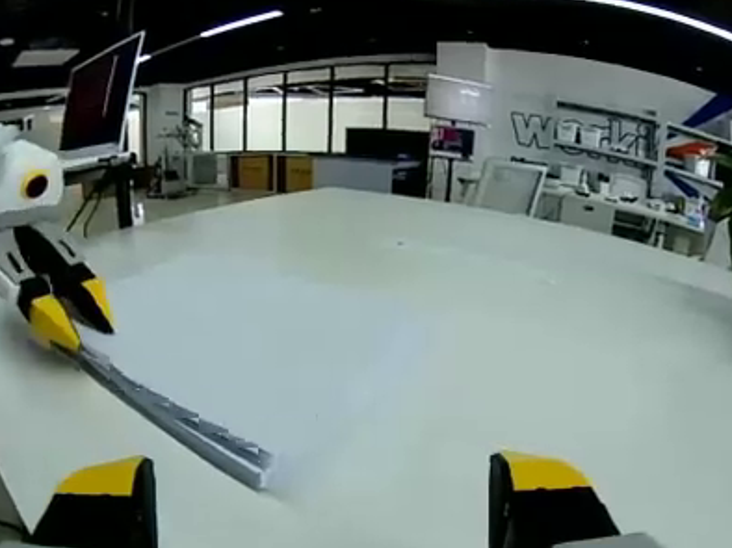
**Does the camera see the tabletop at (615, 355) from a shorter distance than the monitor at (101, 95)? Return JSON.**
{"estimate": true}

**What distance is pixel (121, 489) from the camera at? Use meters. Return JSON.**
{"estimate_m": 0.070}

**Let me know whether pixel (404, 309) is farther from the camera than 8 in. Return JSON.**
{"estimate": true}

